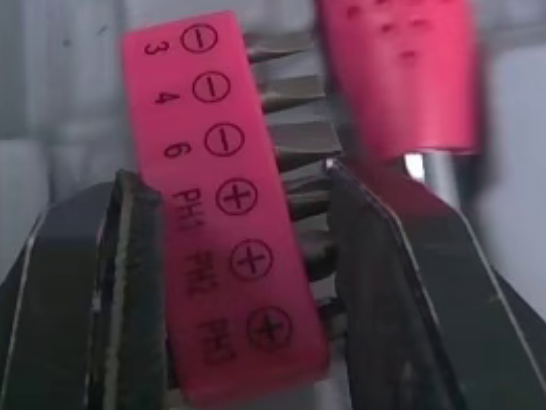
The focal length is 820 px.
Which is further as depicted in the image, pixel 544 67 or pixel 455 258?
pixel 544 67

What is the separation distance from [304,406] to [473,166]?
0.04m

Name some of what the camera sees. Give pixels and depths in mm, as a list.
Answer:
- pink bit strip (201, 130): 108 mm

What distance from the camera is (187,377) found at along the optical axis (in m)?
0.10

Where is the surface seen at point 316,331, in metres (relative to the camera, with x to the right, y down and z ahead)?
(0.005, 0.014, 0.099)

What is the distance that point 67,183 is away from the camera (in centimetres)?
13.2

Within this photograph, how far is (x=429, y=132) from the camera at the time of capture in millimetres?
111

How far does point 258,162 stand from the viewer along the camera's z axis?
105 mm

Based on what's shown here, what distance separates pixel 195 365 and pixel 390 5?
0.06m

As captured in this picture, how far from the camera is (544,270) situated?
4.23 inches

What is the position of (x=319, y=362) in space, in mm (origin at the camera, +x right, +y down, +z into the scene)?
(5, 18, 98)

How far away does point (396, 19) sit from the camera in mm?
114

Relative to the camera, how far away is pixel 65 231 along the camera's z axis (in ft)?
0.26

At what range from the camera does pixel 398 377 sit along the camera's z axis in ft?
0.24

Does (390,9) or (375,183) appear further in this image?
(390,9)

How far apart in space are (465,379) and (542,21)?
2.98 inches
